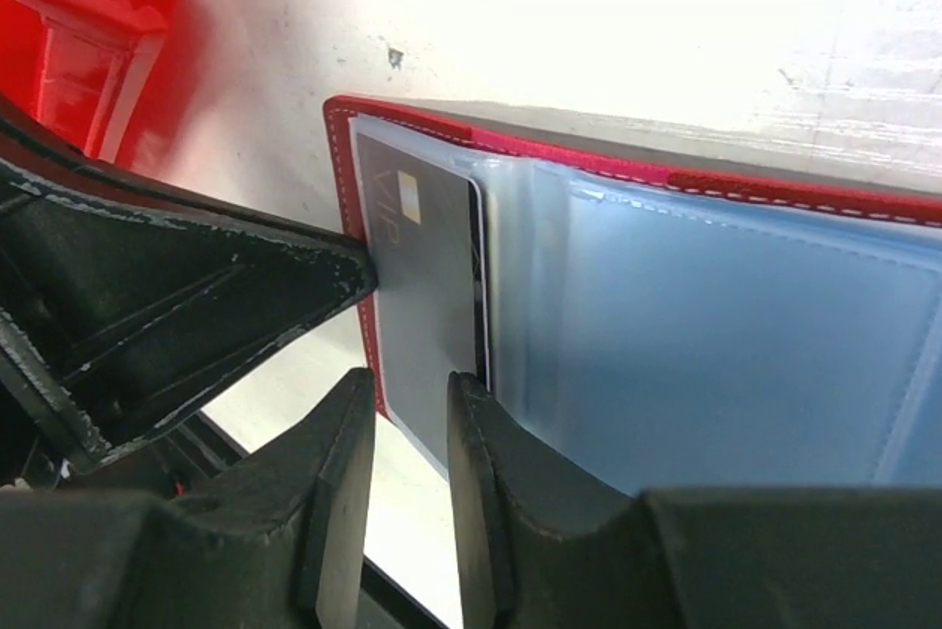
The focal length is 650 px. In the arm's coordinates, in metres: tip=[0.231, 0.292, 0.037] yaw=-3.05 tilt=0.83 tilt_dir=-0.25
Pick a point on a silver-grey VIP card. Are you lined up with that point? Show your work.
Silver-grey VIP card: pixel (420, 201)
Spot straight below the gripper: (458, 349)
Offset right in the picture ≈ -0.015 m
Offset up in the picture ≈ 0.034 m
Picture right, in the arm's axes = (cos(yaw), sin(yaw)) = (cos(-3.05), sin(-3.05)) = (-0.996, -0.091)
Picture up, in the arm's axes = (-sin(yaw), cos(yaw)) = (0.091, -0.996)
Move = offset right × picture right + offset up × picture up = -0.015 × (-0.996, -0.091) + 0.034 × (0.091, -0.996) = (0.018, -0.032) m
New position = tip + move = (0.231, 0.292) + (0.018, -0.032) = (0.249, 0.260) m
Distance to move = √(0.018² + (-0.032)²) = 0.037 m
Lined up (within 0.02 m)? 0.037 ≥ 0.02, so no
